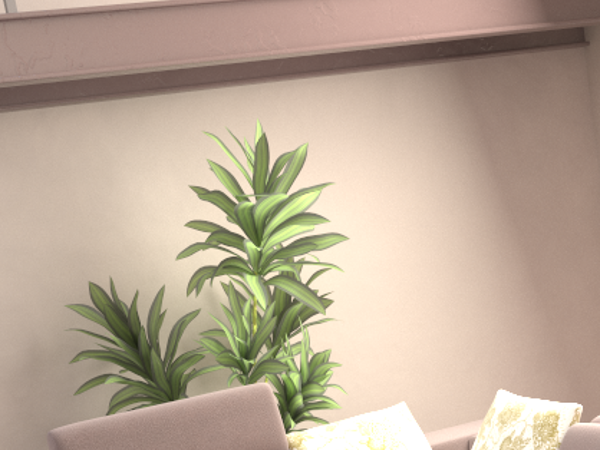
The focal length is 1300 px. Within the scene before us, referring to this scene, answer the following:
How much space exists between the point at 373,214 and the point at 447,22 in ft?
3.13

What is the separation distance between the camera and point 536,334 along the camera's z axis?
604 cm

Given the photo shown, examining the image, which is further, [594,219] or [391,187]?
[594,219]

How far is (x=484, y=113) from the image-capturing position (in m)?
6.00

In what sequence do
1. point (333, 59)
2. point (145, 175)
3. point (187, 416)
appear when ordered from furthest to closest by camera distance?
point (333, 59), point (145, 175), point (187, 416)

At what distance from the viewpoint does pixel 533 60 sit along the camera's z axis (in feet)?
20.1

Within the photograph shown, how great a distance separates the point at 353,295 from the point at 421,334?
37cm

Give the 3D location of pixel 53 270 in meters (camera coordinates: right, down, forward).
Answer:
(-0.94, 0.18, 5.14)

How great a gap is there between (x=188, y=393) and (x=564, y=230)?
199cm

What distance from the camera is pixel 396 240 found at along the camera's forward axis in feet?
18.9

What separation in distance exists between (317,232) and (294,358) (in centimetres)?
54

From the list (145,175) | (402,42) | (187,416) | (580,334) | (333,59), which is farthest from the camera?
(580,334)

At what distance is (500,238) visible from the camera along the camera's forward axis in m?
5.99

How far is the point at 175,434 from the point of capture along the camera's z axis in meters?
4.32

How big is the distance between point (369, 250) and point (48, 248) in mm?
1380

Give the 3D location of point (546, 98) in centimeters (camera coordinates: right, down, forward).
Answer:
(112, -56, 614)

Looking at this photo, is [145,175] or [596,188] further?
[596,188]

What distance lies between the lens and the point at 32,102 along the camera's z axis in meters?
5.16

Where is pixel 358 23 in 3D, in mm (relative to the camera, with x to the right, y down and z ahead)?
(215, -699, 4962)

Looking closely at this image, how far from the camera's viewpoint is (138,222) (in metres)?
5.30

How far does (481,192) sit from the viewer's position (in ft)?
19.6

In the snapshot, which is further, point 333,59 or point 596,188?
point 596,188

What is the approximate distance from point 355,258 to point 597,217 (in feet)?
4.25
